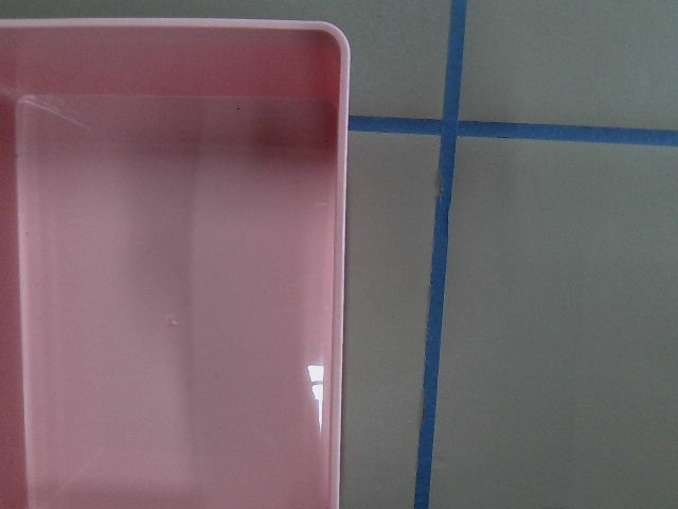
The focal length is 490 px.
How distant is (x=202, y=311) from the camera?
34.2 cm

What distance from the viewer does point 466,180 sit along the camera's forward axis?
330 mm

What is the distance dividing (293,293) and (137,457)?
0.167 meters

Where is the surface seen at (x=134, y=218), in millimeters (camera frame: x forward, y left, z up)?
(339, 143, 23)

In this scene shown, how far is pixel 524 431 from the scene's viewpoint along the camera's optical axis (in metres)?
0.341

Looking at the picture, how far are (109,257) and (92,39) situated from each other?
0.492 feet

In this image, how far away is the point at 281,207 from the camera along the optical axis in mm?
334

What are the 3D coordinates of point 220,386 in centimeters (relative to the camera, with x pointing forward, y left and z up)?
(34.6, 8.4, -9.4)

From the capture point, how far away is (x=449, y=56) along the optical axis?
0.324m

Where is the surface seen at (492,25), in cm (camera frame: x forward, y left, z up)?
(32.1, -9.9, 14.9)

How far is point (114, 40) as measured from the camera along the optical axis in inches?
9.81

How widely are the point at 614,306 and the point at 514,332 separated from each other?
69 millimetres

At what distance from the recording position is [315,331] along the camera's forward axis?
1.115ft

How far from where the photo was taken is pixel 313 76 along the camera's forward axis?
289 mm

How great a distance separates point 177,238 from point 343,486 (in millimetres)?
211

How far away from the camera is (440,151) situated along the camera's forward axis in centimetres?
32.9

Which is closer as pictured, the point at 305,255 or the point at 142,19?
the point at 142,19

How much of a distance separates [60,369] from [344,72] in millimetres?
290

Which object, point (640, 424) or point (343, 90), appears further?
point (640, 424)

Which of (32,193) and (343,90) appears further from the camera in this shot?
(32,193)

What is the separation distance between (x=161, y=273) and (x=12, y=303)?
107 mm
